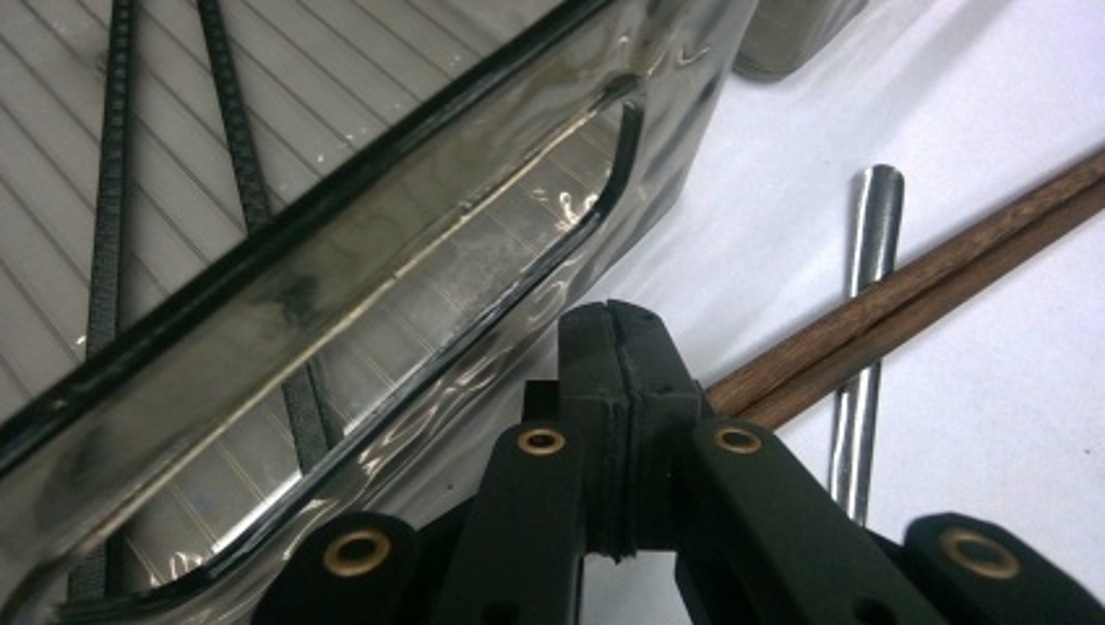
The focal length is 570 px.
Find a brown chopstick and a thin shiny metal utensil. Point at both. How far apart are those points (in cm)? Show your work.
Brown chopstick: pixel (811, 363), depth ~ 11.9 cm
Thin shiny metal utensil: pixel (879, 183), depth ~ 13.6 cm
Gap across the image ~ 4.8 cm
Depth gap = 13.6 - 11.9 = 1.7 cm
Straight-line distance = sqrt(gap across the image**2 + depth gap**2) = sqrt(4.8**2 + 1.7**2) = 5.1 cm
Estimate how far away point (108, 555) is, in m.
0.10
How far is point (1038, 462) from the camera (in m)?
0.11
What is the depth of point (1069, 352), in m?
0.12
